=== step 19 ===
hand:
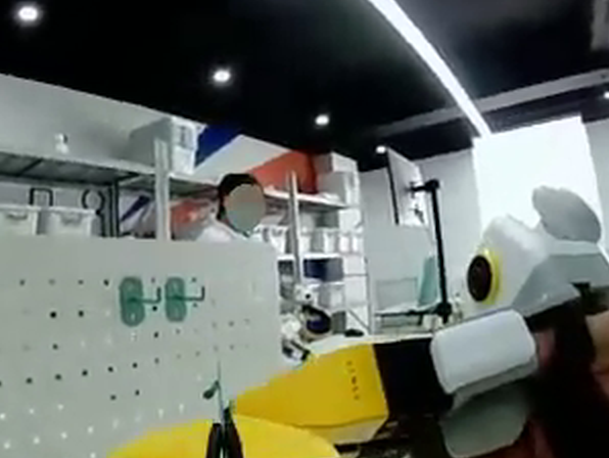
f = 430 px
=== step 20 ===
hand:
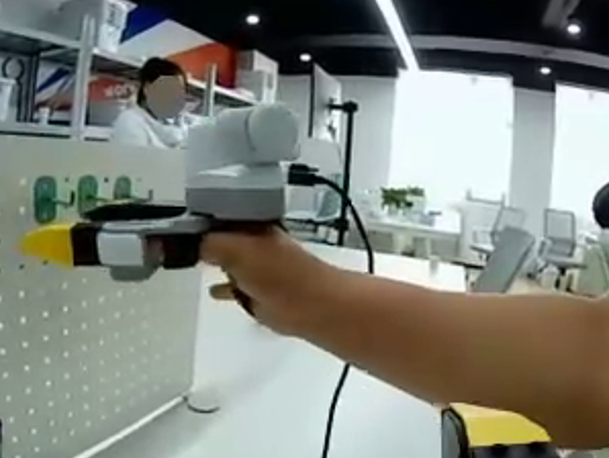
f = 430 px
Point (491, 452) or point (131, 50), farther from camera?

point (131, 50)

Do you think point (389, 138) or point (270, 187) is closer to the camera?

point (270, 187)

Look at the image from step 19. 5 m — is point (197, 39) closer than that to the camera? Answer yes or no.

Yes.

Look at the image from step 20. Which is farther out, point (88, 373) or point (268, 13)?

point (268, 13)

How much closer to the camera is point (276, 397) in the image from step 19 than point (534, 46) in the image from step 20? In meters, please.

4.16

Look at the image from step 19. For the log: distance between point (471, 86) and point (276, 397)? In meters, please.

5.10

